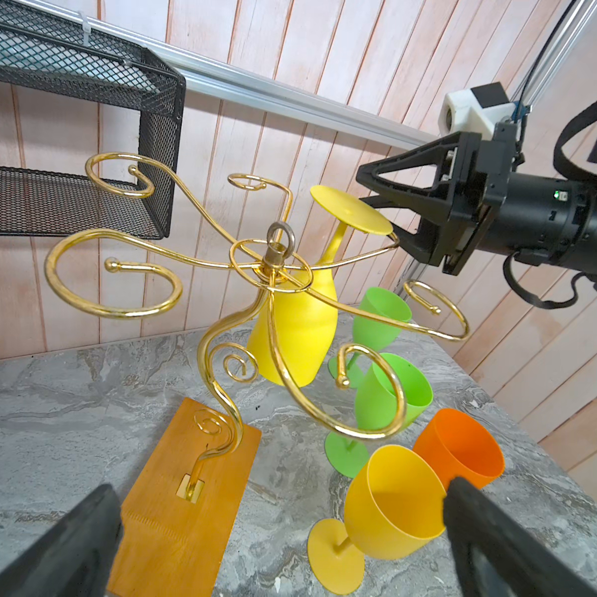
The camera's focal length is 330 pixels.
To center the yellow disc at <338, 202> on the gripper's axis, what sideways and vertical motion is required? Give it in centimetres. right 5 centimetres, up 4 centimetres
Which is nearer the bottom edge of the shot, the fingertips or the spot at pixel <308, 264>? the fingertips
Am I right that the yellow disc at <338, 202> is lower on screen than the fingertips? no
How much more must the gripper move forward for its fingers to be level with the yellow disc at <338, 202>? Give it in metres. 0.21 metres
